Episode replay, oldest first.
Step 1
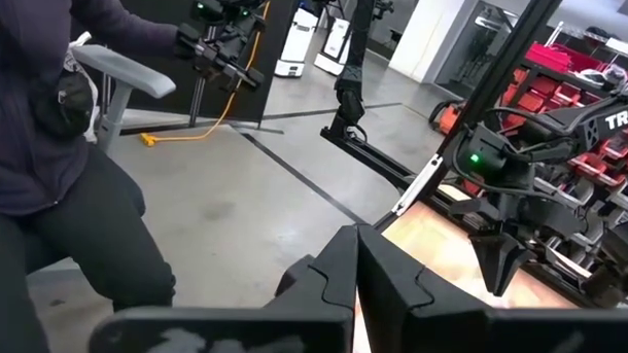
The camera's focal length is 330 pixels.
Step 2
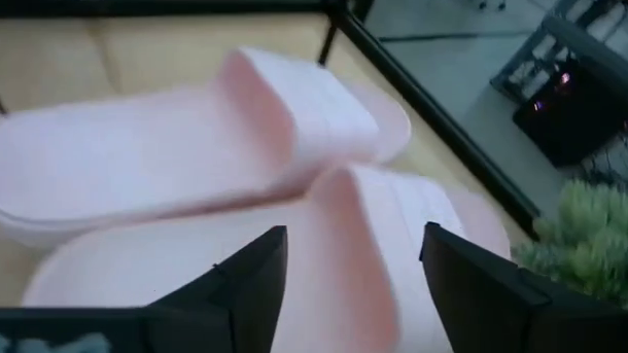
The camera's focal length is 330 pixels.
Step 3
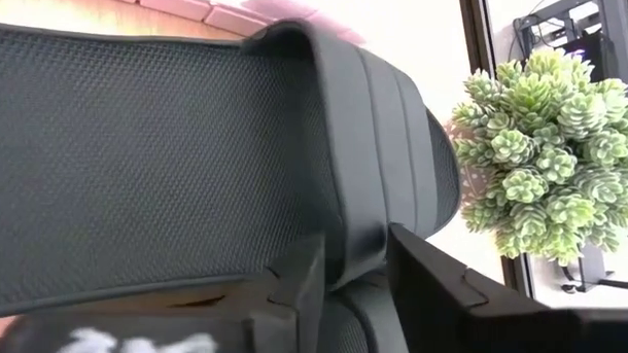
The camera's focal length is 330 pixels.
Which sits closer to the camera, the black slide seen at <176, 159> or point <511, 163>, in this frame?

black slide seen at <176, 159>

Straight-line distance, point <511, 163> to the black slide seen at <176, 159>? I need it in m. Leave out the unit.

0.18

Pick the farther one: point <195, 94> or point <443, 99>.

point <443, 99>

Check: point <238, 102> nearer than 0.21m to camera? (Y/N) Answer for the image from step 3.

Y

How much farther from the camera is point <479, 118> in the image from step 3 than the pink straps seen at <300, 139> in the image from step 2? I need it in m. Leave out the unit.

0.04

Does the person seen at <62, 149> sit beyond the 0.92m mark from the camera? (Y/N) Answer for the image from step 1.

N

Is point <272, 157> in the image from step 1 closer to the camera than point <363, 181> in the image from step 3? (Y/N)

N

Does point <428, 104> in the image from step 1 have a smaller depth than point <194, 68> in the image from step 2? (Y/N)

N

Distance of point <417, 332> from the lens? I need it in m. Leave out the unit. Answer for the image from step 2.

0.14

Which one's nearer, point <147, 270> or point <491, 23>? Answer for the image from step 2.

point <147, 270>

